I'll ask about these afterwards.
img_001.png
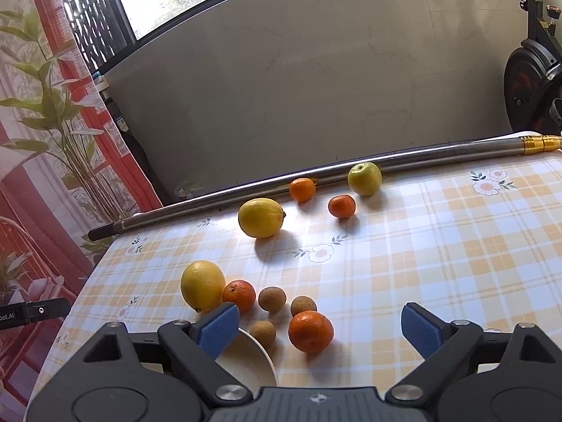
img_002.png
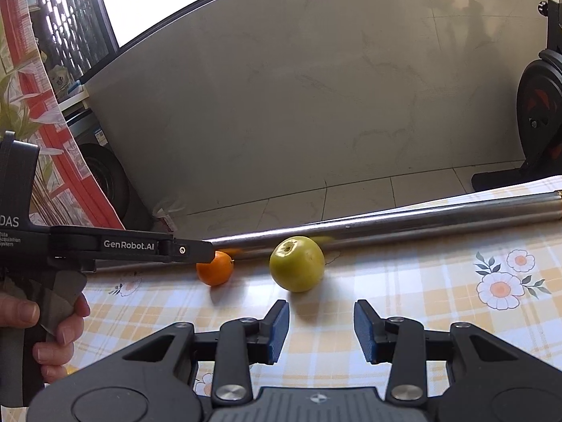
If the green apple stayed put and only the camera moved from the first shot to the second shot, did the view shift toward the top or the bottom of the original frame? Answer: the top
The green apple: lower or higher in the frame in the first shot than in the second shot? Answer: higher
